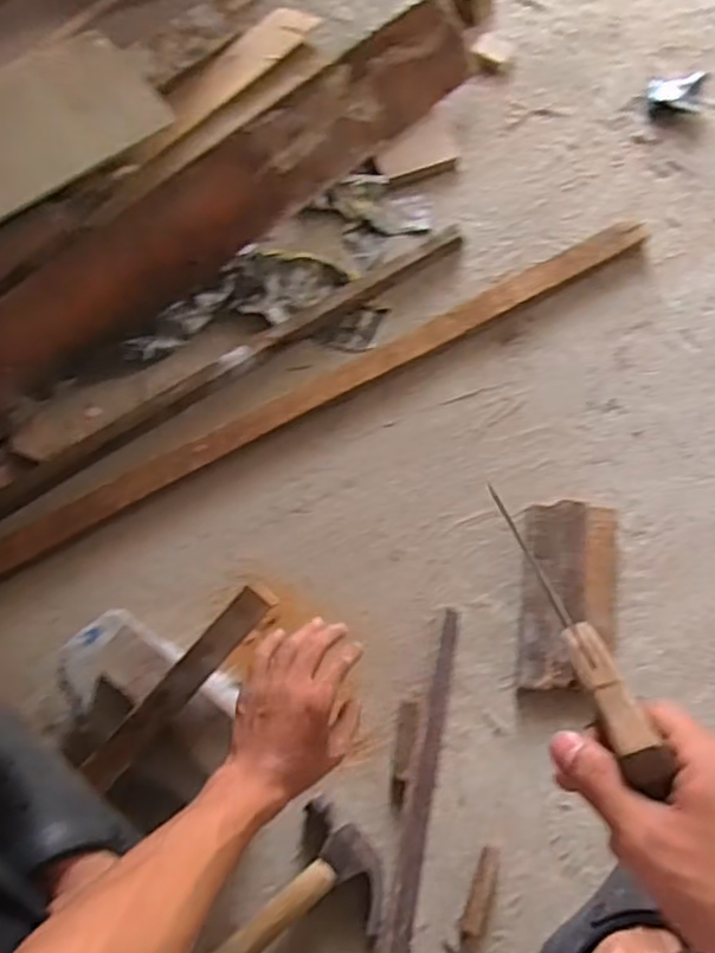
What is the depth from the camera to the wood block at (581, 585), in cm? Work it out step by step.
Edges: (568, 499), (567, 689)
True size across the view ≈ 20.6 cm
Apparent size = √((568 − 567)² + (689 − 499)²) = 190 px
Focal length ≈ 730 px
Distance from the camera = focal length × true size / apparent size = 730 × 20.6 / 190 = 79.1 cm
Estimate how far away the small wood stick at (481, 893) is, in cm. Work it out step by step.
Edges: (495, 846), (467, 941)
True size across the view ≈ 9.2 cm
Apparent size = √((495 − 467)² + (941 − 846)²) = 99 px
Distance from the camera = focal length × true size / apparent size = 730 × 9.2 / 99 = 67.8 cm
